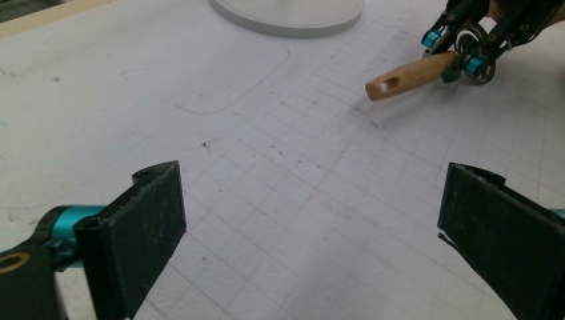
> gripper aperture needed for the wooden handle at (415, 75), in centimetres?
2.3 cm.
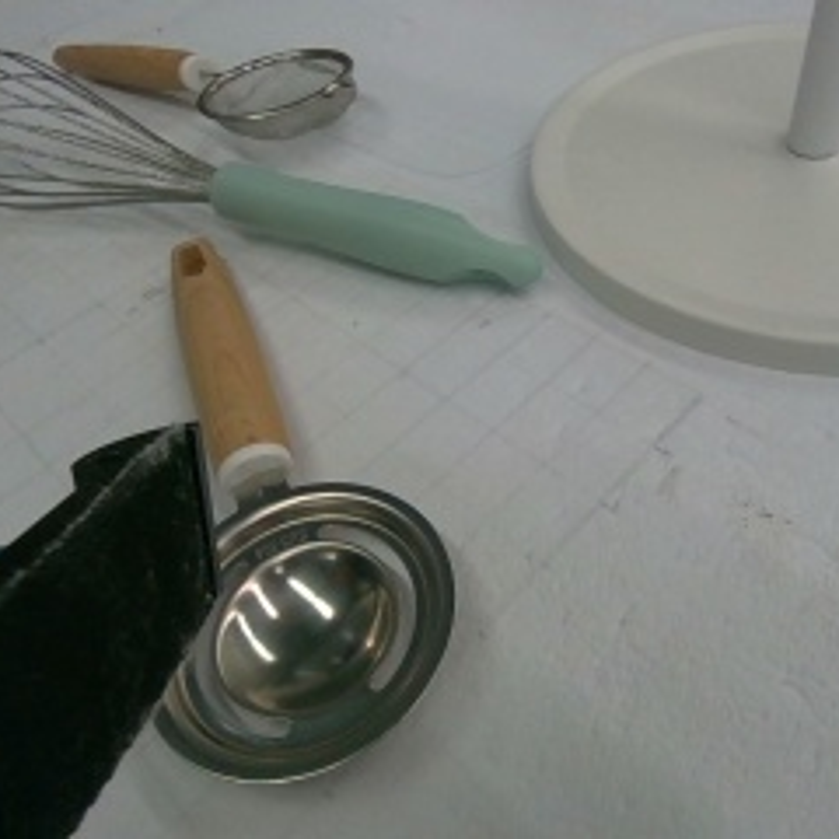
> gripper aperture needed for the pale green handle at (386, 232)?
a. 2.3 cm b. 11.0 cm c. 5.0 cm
a.
